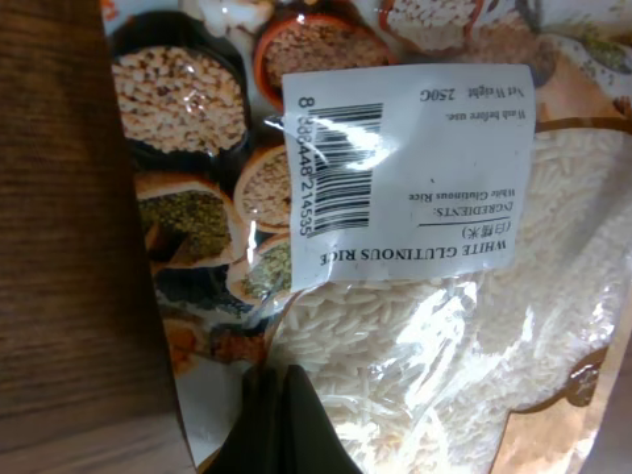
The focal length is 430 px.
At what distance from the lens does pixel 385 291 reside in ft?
0.300

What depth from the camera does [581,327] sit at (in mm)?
125

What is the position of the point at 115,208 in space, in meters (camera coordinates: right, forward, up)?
(-0.035, 0.072, 0.005)

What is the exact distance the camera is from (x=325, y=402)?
0.099 m

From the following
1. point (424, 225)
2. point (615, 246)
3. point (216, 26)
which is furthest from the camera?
point (615, 246)

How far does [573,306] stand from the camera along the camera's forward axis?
119 mm

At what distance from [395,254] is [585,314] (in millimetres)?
73

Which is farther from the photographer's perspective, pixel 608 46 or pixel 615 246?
pixel 615 246

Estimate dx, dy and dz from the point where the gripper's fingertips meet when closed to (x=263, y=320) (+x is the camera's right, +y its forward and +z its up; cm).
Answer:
(-0.2, -1.1, 1.8)

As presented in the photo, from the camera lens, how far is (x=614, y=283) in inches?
4.83

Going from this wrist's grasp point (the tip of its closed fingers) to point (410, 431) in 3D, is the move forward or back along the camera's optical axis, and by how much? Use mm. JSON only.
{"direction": "forward", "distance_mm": 19}

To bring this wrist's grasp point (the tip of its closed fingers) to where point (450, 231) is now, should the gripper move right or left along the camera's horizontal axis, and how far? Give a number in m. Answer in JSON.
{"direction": "right", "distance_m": 0.034}

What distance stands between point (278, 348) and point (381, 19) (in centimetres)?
6.5

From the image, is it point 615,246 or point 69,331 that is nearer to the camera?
point 69,331

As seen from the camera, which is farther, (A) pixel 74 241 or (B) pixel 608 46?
(B) pixel 608 46

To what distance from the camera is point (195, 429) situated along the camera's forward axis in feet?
0.294

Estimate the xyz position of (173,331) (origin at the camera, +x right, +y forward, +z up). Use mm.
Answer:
(-27, 79, -18)

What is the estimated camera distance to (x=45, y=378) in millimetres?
73

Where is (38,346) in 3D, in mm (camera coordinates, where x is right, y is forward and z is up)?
(-49, 71, -19)

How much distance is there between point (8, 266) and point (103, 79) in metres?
0.034

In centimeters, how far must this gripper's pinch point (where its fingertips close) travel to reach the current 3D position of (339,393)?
1.4

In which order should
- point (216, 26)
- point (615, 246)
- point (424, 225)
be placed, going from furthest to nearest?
point (615, 246), point (424, 225), point (216, 26)

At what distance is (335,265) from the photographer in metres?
0.083

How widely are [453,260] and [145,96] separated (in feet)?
0.214

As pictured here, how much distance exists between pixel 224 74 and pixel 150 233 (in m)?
0.028

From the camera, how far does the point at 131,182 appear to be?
0.072 metres

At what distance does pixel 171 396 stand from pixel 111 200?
1.71 inches
